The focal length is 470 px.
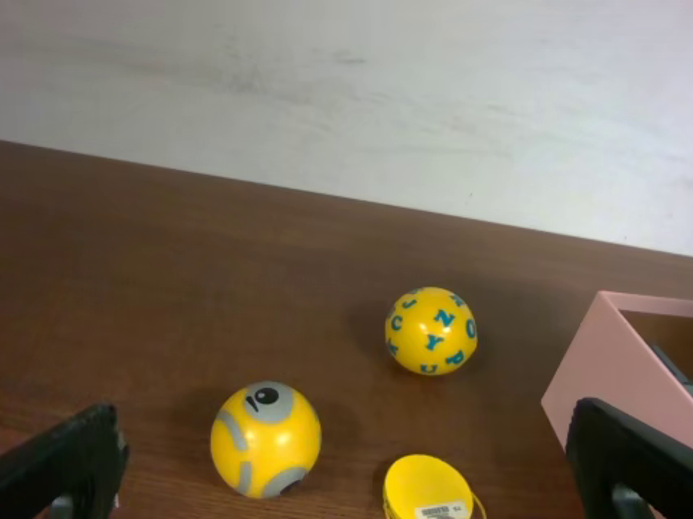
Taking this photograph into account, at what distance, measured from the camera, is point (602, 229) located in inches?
24.38

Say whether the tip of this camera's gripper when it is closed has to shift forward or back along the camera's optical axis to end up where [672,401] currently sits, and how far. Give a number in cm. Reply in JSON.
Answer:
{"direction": "forward", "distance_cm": 13.4}

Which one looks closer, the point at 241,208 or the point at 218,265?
the point at 218,265

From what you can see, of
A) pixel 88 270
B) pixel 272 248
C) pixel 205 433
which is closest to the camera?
pixel 205 433

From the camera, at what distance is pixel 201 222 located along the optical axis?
50.7 cm

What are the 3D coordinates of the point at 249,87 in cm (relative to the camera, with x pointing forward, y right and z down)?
(56.4, -11.7, -20.8)

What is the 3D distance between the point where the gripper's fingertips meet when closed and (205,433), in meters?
0.218

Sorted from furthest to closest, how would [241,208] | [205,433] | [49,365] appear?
[241,208], [49,365], [205,433]

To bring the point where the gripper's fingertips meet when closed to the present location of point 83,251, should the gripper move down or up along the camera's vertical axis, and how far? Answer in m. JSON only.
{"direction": "up", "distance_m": 0.041}

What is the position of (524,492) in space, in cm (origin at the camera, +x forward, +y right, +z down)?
(27.9, 10.7, 14.1)

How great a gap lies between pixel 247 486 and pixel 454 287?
0.969 feet

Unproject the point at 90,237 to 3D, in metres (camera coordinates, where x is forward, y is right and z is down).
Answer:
(0.451, -0.247, -0.022)

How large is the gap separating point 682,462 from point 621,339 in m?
0.235

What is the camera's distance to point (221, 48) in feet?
1.792

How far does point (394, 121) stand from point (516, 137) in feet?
0.493

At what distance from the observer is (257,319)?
0.384m

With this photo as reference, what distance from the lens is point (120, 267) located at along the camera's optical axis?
41.7cm

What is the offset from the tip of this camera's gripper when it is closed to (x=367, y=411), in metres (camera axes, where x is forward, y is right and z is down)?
(0.221, 0.014, 0.069)

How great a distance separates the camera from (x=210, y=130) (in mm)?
591

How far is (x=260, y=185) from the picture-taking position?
2.030ft

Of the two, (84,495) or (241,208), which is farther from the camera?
(241,208)

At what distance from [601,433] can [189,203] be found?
52.1 centimetres

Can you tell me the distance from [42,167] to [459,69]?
51.2 cm

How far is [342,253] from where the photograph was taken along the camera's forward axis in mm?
496

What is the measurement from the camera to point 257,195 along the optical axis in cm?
59.1

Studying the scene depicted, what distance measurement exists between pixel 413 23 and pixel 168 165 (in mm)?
352

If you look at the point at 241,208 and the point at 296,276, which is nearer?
the point at 296,276
